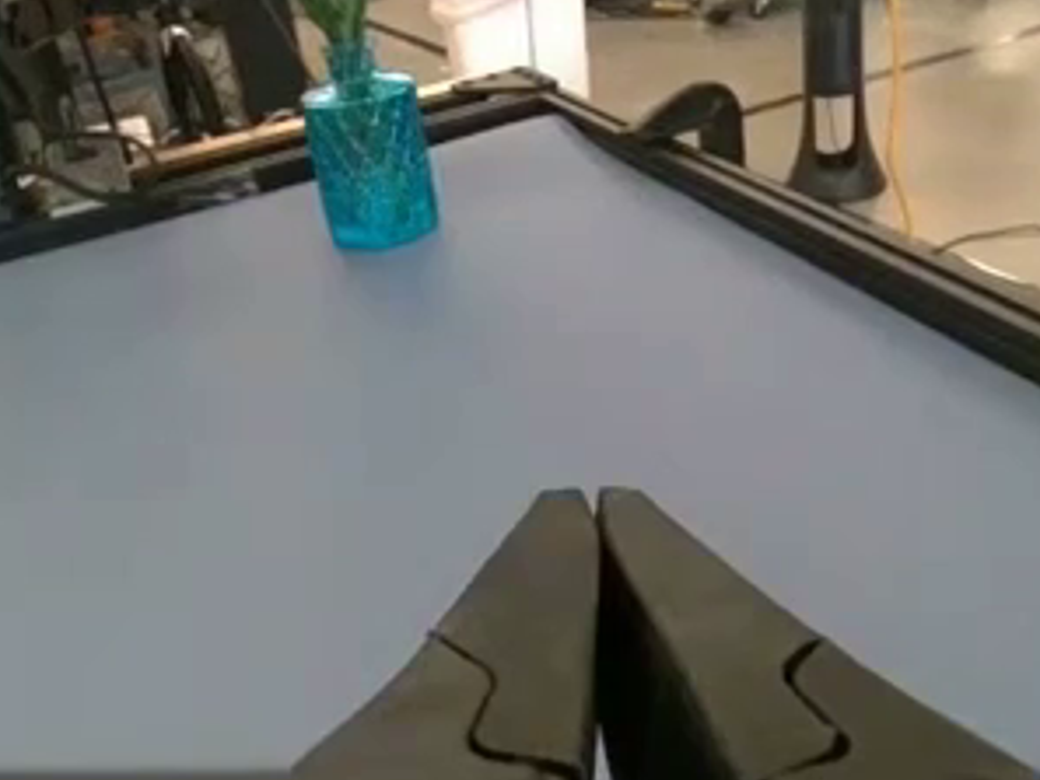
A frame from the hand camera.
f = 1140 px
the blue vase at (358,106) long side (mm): 109
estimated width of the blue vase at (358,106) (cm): 5.8
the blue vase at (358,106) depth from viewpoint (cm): 59.0
